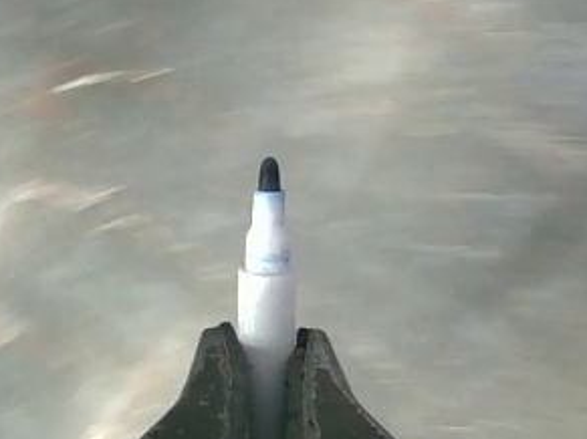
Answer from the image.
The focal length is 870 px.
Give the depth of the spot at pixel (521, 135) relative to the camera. Maybe 0.185 meters.
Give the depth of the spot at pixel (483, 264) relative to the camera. Maybe 0.196 meters.
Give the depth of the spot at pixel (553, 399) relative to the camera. Maybe 0.195 meters.
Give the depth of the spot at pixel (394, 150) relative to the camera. Maybe 0.200 meters.
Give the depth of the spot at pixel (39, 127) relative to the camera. Maybe 0.254 meters.
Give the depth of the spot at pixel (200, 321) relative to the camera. Maybe 0.241 meters.
